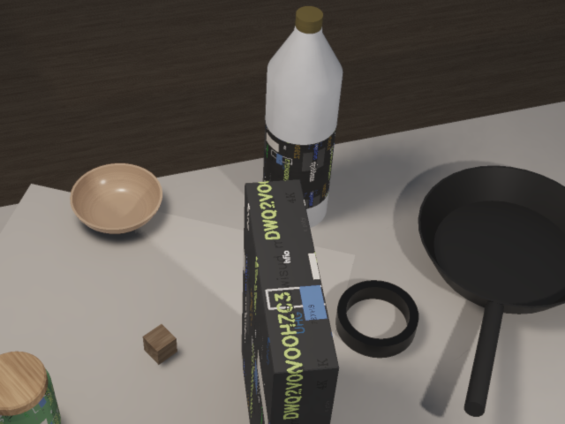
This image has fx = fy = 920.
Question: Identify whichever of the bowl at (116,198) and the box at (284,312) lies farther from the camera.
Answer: The bowl.

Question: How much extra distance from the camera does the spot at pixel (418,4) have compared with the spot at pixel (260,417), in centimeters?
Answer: 212.0 cm.

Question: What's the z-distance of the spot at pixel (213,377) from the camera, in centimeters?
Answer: 105.8 cm.

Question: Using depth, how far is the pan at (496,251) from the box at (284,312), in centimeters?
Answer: 51.8 cm.

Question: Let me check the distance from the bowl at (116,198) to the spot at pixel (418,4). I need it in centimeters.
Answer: 198.7 cm.

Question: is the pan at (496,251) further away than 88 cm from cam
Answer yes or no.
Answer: Yes.

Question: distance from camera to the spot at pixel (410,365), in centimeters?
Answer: 108.1 cm.

